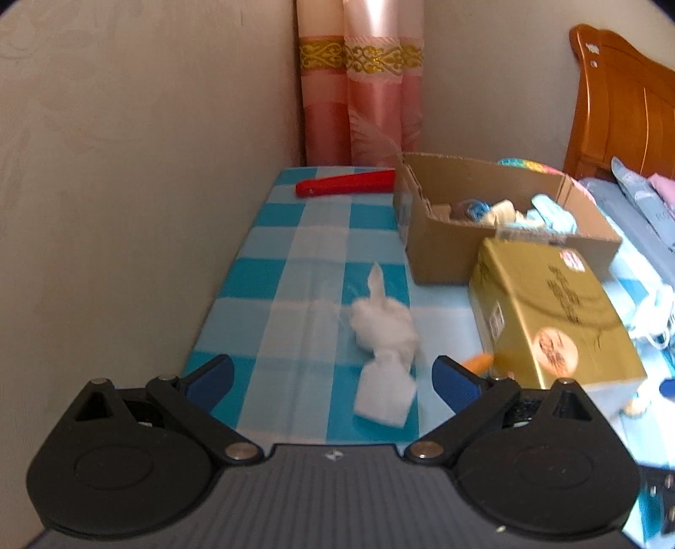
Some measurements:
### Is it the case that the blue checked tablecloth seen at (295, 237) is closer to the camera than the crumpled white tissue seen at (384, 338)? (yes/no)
no

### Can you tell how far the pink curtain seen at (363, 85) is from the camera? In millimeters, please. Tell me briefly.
The camera is separated from the pink curtain seen at (363, 85) by 433 millimeters.

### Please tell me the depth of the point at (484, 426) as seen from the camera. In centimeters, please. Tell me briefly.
Seen from the camera, the point at (484, 426) lies at a depth of 6.7 centimeters.

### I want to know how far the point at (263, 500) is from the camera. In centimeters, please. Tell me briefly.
Measured from the camera, the point at (263, 500) is 4.5 centimeters away.

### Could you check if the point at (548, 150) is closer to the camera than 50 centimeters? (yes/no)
no

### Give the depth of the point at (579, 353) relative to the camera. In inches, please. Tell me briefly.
From where the picture was taken, the point at (579, 353) is about 5.1 inches away.

